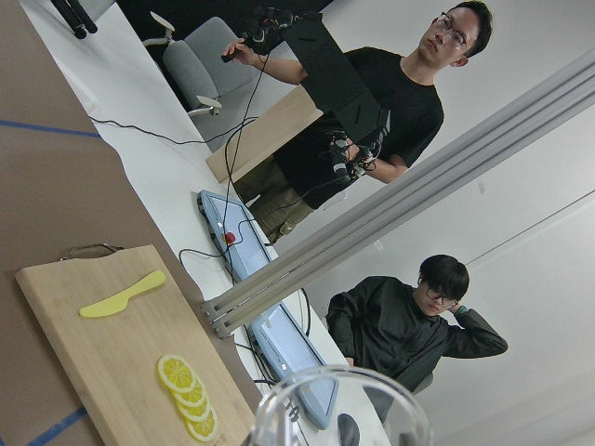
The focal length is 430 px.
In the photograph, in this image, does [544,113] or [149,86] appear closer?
[544,113]

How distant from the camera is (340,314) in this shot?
1797mm

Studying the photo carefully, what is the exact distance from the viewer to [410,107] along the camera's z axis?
61.48 inches

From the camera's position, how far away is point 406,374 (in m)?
1.75

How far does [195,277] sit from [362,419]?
77.0 cm

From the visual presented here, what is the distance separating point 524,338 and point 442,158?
2257mm

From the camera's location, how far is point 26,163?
0.60 meters

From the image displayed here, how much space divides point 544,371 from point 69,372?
2.65 m

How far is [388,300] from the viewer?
183.7cm

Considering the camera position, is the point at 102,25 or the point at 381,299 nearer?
the point at 102,25

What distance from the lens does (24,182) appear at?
1.888ft

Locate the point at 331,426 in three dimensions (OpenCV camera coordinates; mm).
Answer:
(19, 118, 248)

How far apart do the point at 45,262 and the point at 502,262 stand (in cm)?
239.6

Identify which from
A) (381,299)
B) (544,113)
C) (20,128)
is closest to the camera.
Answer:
(544,113)

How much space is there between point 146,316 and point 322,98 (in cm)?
89.0

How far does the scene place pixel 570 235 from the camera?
2.32 m

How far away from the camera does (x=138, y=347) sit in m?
0.55

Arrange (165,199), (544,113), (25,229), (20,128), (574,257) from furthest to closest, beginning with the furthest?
(574,257) > (165,199) > (20,128) > (544,113) > (25,229)

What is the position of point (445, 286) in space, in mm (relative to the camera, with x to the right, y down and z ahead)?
(608, 270, 1778)

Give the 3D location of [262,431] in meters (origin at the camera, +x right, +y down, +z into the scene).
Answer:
(-0.019, 0.112, 0.228)

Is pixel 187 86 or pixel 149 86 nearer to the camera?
pixel 149 86

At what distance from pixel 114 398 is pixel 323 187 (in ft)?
4.23

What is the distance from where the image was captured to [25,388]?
425 mm
